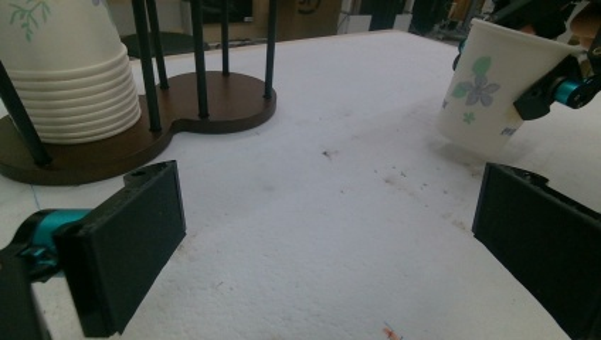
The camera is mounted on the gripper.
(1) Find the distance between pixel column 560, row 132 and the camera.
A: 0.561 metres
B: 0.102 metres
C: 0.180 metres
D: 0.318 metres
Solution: D
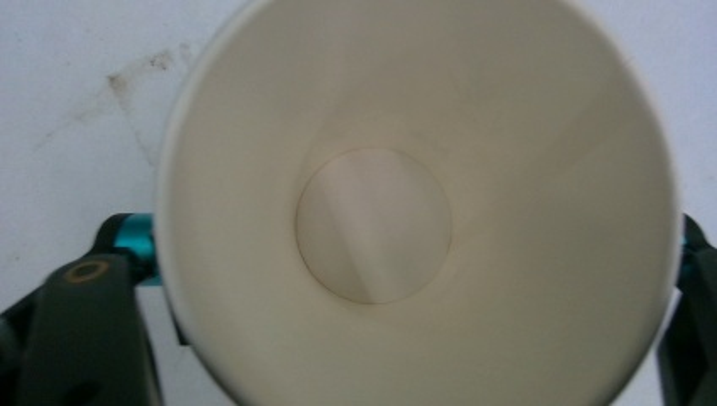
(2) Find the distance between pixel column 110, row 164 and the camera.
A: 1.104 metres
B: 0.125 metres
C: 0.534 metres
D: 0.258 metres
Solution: B
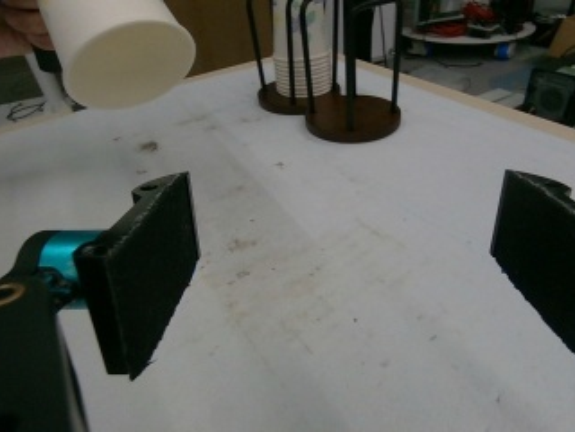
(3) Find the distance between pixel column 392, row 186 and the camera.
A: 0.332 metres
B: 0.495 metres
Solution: A
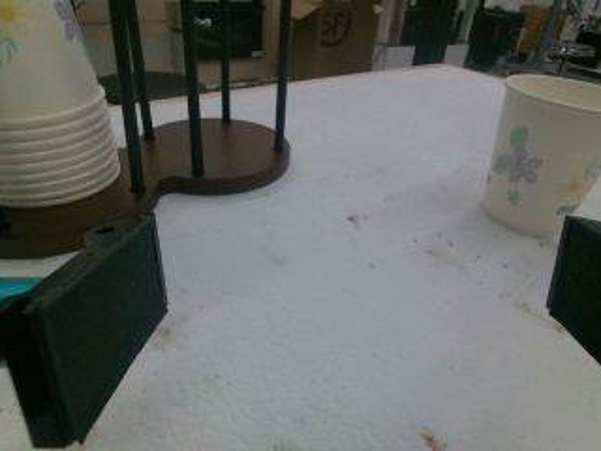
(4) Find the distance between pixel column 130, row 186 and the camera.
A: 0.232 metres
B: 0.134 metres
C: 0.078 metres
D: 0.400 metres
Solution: A
